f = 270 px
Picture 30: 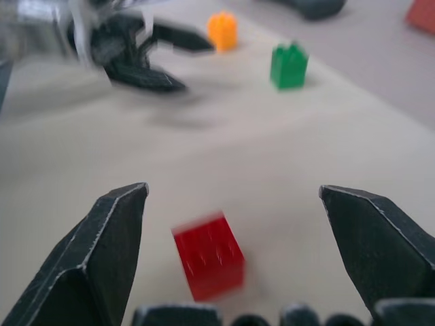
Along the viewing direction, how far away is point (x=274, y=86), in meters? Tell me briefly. 0.319m, roughly.
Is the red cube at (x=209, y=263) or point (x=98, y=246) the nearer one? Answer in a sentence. Point (x=98, y=246) is closer.
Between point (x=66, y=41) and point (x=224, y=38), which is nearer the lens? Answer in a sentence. Point (x=66, y=41) is the nearer one.
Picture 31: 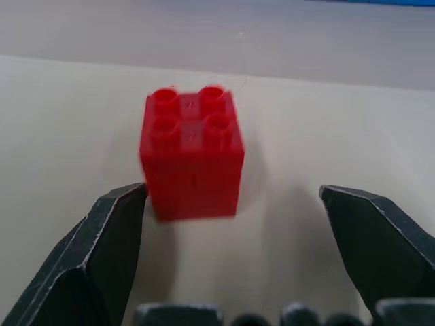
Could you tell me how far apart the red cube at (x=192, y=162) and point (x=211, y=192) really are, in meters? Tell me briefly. Roughly 0.016m in a straight line.
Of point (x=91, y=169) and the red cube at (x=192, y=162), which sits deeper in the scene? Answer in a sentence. It's point (x=91, y=169).
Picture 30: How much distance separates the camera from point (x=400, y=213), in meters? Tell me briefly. Close to 0.070m.
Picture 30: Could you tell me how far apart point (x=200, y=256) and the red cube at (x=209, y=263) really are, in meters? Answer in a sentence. That's roughly 0.006m.
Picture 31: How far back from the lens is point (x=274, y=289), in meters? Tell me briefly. About 0.087m from the camera.
